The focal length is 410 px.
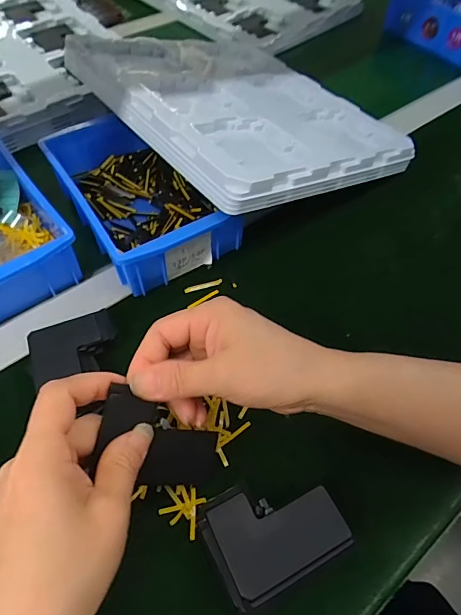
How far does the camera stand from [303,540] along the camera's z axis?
0.818 ft

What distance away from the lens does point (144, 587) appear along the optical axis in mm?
257

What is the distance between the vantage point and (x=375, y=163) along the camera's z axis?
17.55 inches

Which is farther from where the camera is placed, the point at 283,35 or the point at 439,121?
the point at 283,35

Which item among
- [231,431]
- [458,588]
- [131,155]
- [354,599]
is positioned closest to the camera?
[354,599]

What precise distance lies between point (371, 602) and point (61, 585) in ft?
0.629

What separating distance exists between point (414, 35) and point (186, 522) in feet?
2.724

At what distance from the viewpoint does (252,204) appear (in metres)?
0.342

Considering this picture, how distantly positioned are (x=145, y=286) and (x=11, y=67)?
16.42 inches

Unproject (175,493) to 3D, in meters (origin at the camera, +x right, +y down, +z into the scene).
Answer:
(-0.039, 0.131, 0.286)

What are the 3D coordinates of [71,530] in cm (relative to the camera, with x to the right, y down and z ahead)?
(-7.0, 9.8, 17.8)

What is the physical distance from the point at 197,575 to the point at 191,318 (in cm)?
16.4

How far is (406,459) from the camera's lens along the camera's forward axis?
0.297 metres

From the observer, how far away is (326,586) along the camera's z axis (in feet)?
0.838

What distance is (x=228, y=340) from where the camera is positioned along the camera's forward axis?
231 millimetres

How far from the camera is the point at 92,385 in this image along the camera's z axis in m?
0.222

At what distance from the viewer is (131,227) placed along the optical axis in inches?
16.66

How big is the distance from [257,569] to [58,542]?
125 mm

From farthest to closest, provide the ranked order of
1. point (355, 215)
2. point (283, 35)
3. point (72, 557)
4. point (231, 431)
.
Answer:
point (283, 35)
point (355, 215)
point (231, 431)
point (72, 557)

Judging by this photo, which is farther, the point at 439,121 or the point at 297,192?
the point at 439,121

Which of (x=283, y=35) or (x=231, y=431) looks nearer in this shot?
(x=231, y=431)

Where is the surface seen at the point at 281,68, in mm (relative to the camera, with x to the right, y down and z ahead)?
(73, -343, 584)

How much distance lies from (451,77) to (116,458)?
32.32 inches
